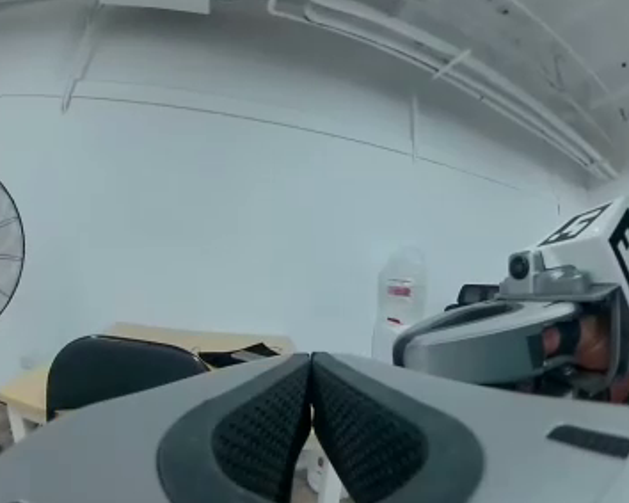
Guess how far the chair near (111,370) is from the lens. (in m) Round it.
approximately 0.6 metres
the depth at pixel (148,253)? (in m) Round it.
approximately 1.5 metres
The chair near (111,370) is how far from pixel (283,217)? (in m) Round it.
approximately 1.4 metres
